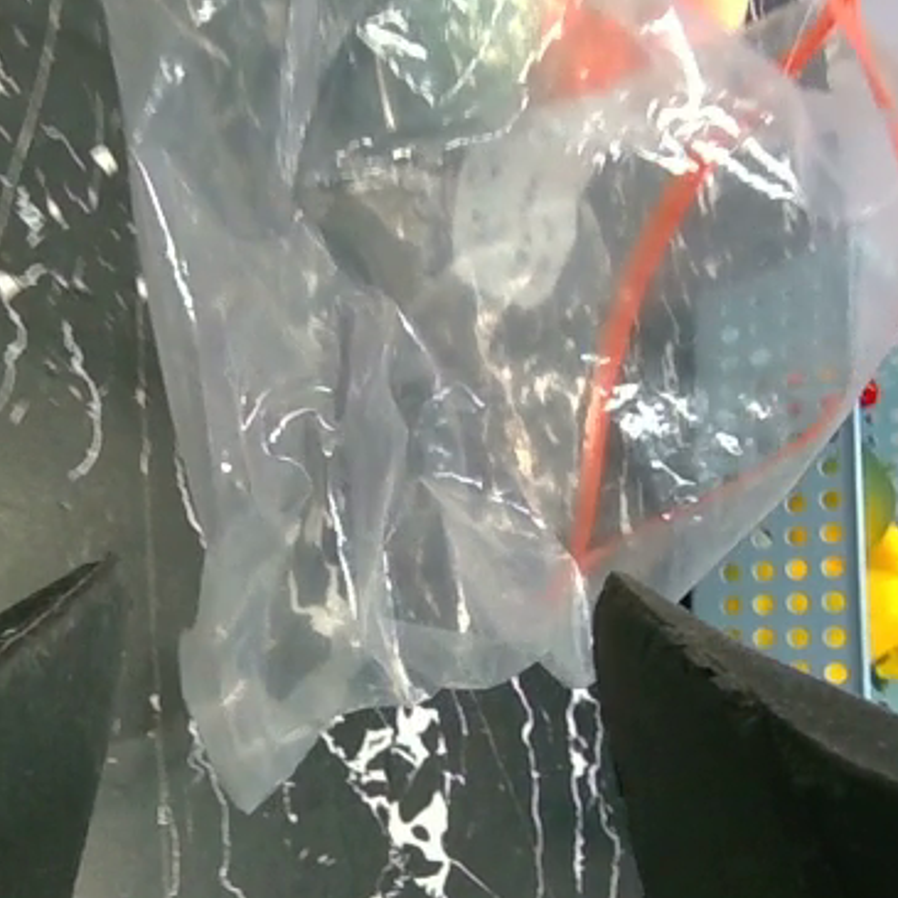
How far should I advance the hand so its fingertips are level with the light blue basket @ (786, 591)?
Something like 148mm.
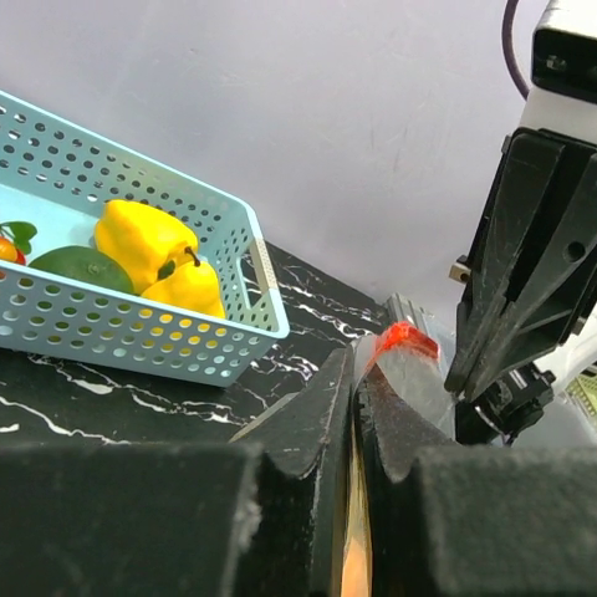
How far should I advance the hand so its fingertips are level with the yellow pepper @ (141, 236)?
Something like 229mm.
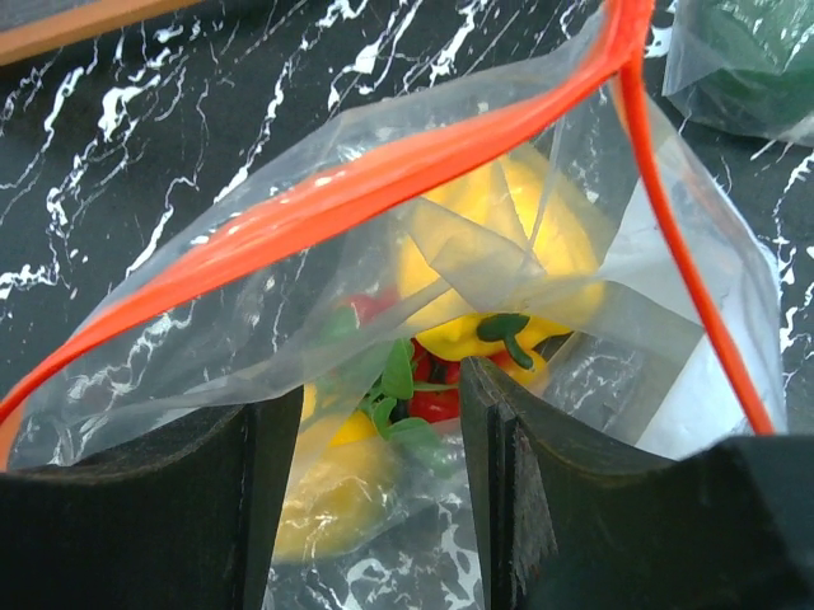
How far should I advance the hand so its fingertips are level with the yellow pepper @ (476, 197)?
Something like 66mm.
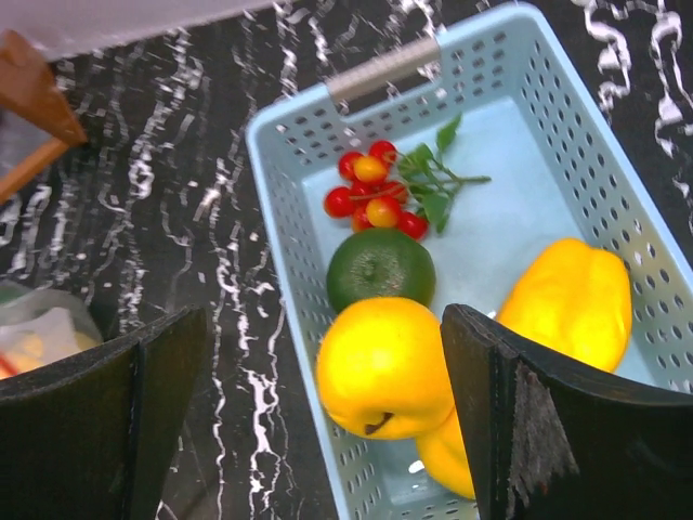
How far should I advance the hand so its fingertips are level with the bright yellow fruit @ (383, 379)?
Something like 6mm.
